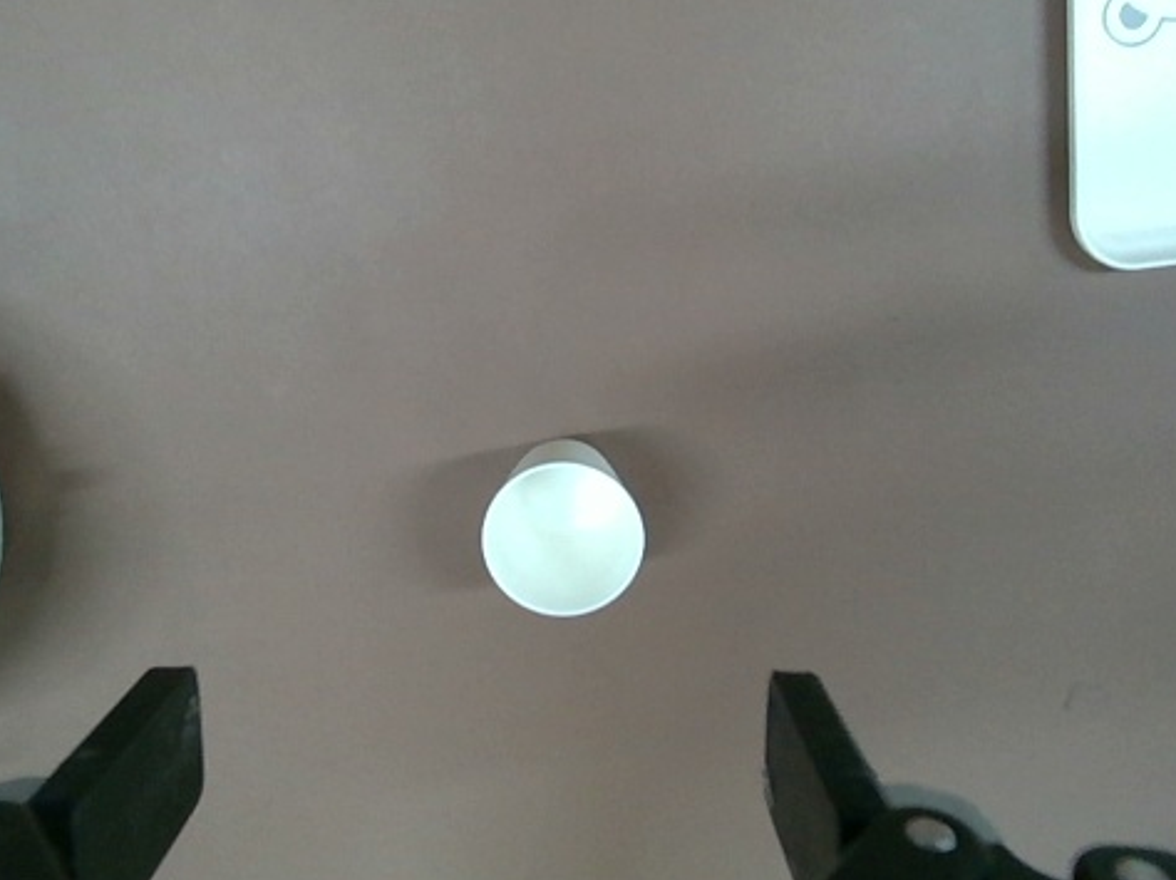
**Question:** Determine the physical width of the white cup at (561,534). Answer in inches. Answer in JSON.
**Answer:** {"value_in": 3.0}

